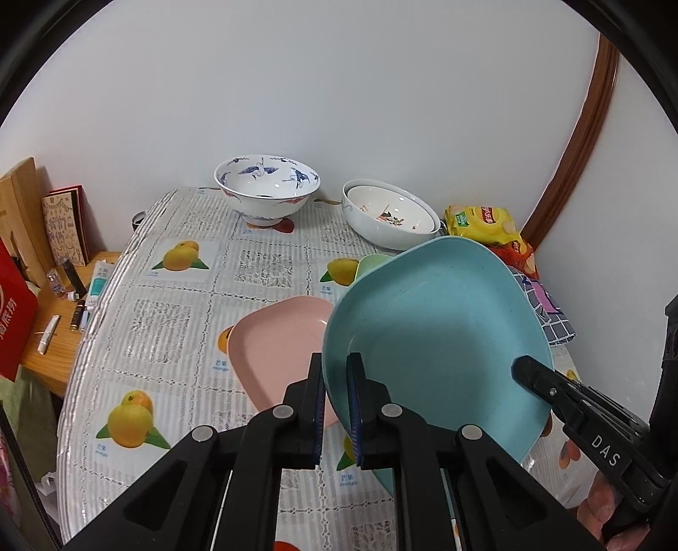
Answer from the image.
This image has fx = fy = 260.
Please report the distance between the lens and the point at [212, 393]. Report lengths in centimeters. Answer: 22.5 centimetres
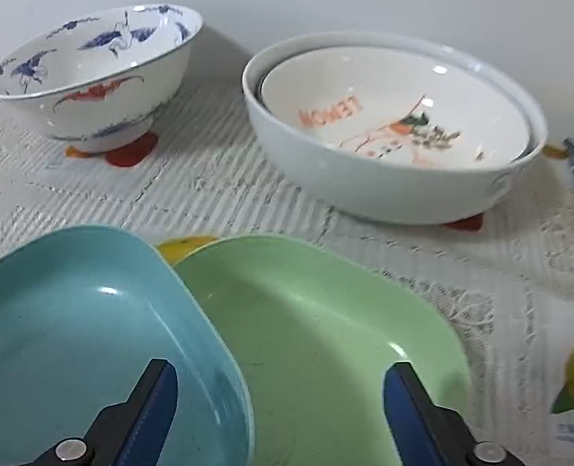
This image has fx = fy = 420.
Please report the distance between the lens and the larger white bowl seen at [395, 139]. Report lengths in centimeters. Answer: 29.2 centimetres
